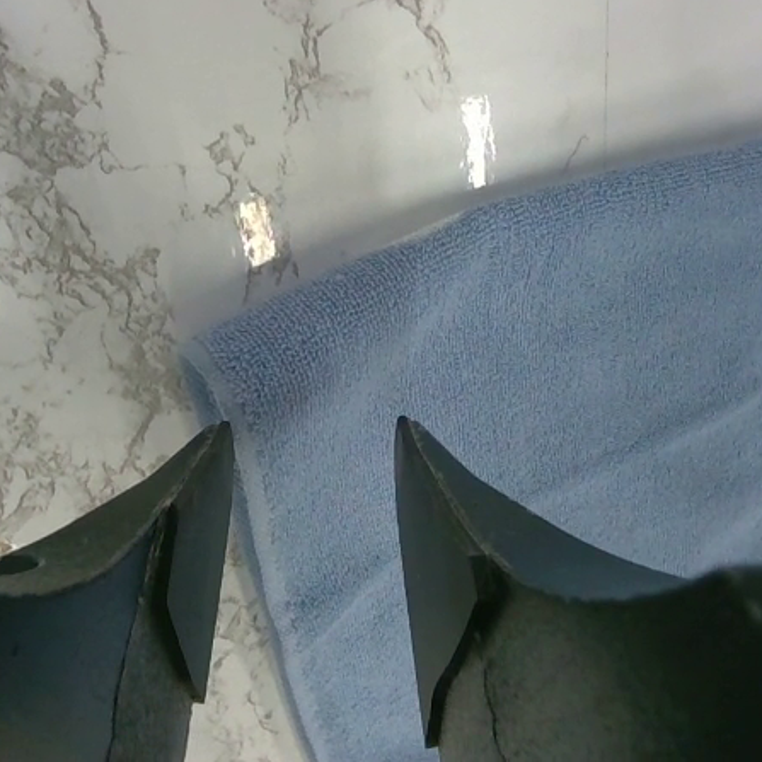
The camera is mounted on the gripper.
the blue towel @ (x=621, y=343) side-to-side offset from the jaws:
Right 104 mm.
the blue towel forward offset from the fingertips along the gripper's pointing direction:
65 mm.
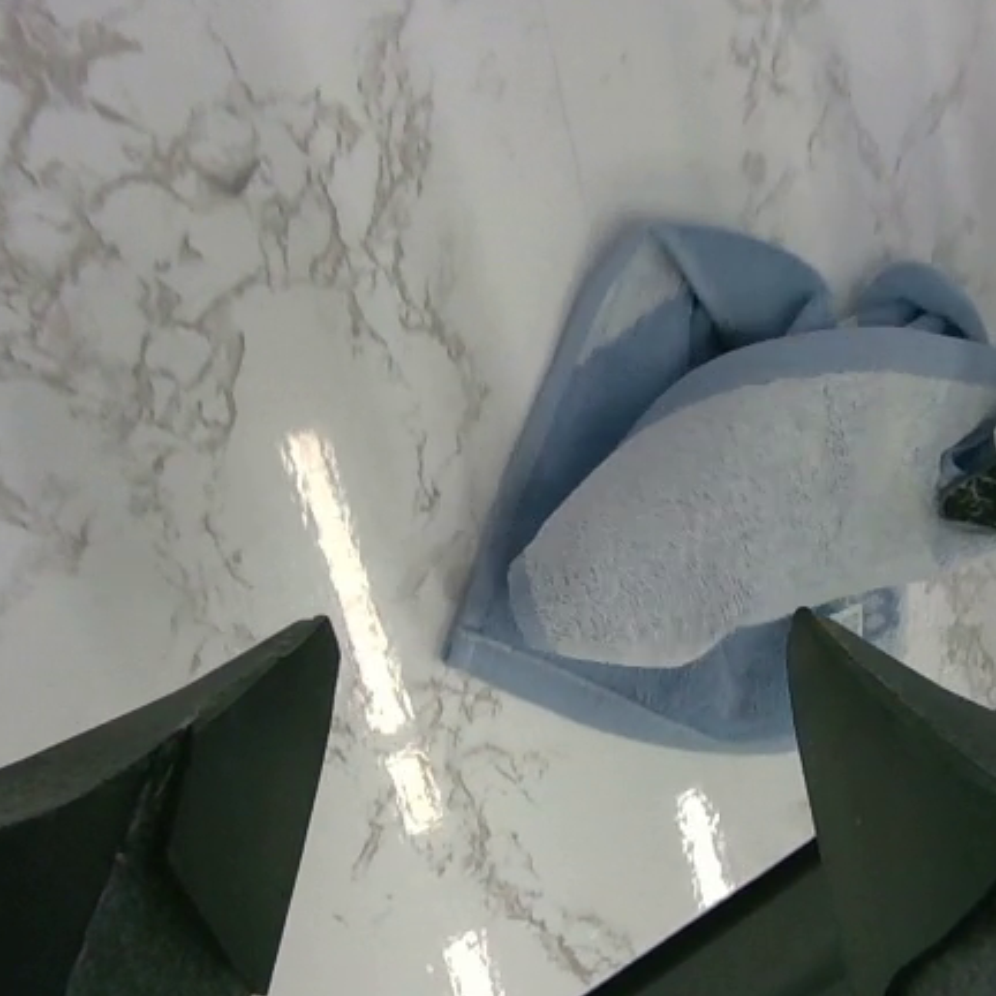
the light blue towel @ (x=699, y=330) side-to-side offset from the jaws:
Right 50 mm.
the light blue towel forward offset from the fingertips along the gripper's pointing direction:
181 mm.
